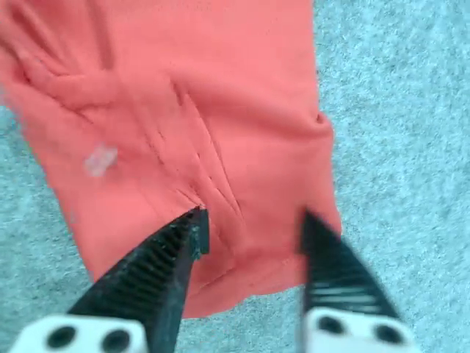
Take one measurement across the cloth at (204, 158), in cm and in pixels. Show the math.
Actual size ≈ 12.9 cm
Opposite edges: (37, 158), (330, 158)
Size in pixels = 330 - 37 = 293 px
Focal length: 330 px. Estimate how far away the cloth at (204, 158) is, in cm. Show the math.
Depth = focal length · actual size / size in pixels = 330 · 12.9 / 293 = 14.5 cm
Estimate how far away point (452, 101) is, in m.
0.19
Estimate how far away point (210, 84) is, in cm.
13.6
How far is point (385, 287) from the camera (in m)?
0.25
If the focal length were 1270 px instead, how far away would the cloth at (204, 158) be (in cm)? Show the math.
Depth = focal length · actual size / size in pixels = 1270 · 12.9 / 293 = 55.9 cm
